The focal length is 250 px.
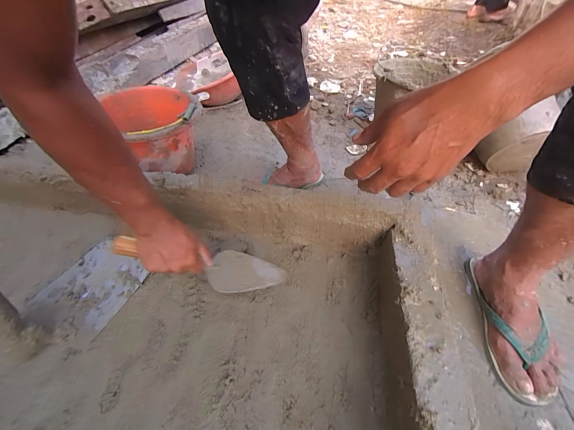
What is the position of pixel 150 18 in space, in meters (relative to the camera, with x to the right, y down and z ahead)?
(-0.736, -1.061, 1.353)

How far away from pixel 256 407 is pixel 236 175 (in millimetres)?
574

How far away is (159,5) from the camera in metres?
1.27

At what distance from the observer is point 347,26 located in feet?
6.26

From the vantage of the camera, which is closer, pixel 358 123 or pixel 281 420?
pixel 281 420

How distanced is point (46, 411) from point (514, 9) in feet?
9.17

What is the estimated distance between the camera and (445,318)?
1.261 feet

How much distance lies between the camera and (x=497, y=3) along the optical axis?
5.525 ft

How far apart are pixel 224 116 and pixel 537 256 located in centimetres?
102.5

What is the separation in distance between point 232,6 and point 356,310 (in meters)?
0.56

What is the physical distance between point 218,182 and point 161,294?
10.75 inches

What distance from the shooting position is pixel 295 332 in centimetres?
48.8

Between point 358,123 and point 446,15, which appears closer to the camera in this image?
point 358,123

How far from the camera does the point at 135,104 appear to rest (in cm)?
72.6

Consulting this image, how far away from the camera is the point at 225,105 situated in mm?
1117

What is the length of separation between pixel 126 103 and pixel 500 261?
3.190 feet

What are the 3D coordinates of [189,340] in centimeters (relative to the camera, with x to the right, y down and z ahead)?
(-18.8, 24.0, 48.1)

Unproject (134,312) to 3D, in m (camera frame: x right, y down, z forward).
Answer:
(-0.313, 0.200, 0.517)

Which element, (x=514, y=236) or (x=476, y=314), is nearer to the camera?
(x=514, y=236)

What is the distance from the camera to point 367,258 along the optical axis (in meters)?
0.56

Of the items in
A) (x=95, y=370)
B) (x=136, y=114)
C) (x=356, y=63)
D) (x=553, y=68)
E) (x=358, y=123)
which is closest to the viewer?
(x=553, y=68)

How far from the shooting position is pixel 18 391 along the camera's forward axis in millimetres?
430

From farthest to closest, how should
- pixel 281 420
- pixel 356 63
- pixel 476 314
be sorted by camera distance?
1. pixel 356 63
2. pixel 476 314
3. pixel 281 420
